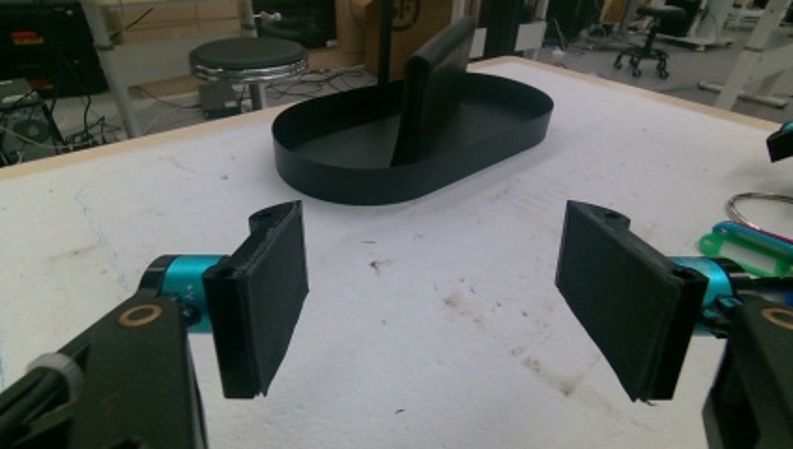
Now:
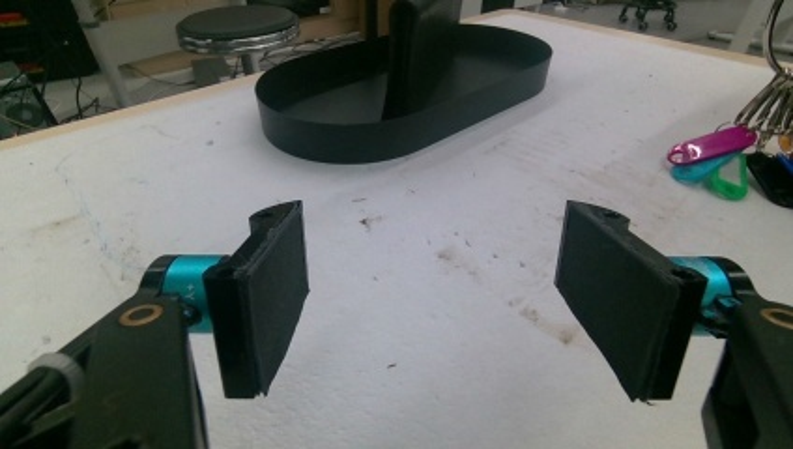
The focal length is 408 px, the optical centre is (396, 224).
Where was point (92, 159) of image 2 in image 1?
[110, 189]
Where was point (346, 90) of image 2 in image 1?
[357, 131]
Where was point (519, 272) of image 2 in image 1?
[521, 321]
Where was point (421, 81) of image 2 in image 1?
[430, 128]
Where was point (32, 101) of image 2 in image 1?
[40, 118]
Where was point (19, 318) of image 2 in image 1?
[37, 348]
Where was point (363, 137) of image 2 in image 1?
[374, 181]
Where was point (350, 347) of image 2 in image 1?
[359, 390]
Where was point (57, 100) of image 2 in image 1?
[64, 116]
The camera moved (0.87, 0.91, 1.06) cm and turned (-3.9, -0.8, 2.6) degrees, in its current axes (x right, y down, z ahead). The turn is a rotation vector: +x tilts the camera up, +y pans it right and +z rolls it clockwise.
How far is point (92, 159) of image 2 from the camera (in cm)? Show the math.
Same point in image 1: (110, 189)
Lens distortion: small
Without the rotation = (110, 189) rotated by (3.9, 0.8, -2.6) degrees = (115, 174)
Disparity in x = 115 - 92 = 23 px
Pixels from centre = 115 - 396 = -281 px
Depth = (focal length * move right - pixels from centre * move ahead) / disparity = (408 * 0.87 - (-281) * 1.06) / 23 = (354.96 - (-297.86)) / 23 = 652.82 / 23 = 28.4 cm
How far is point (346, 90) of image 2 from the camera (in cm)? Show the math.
Same point in image 1: (357, 131)
Lens distortion: small
Without the rotation = (357, 131) rotated by (3.9, 0.8, -2.6) degrees = (357, 103)
Disparity in y = 103 - 90 = 13 px
Pixels from centre = 103 - 224 = -121 px
Depth = (focal length * move down - pixels from centre * move ahead) / disparity = (408 * 0.91 - (-121) * 1.06) / 13 = (371.28 - (-128.26)) / 13 = 499.54 / 13 = 38.4 cm
